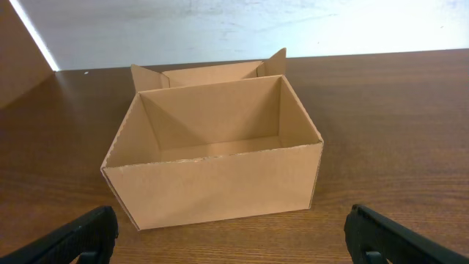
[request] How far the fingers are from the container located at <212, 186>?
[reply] 13.7 centimeters.
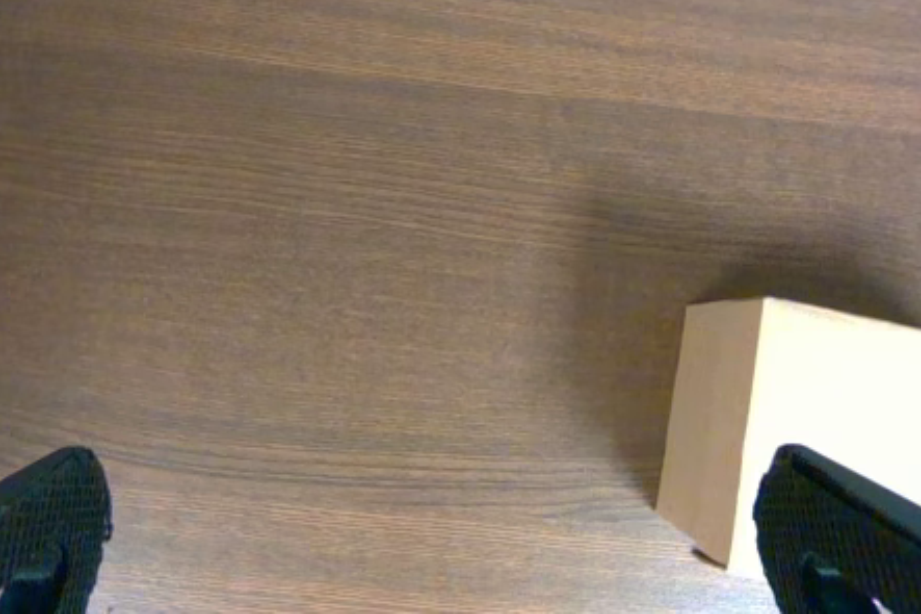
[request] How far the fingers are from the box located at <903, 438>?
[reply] 34.3 centimeters.
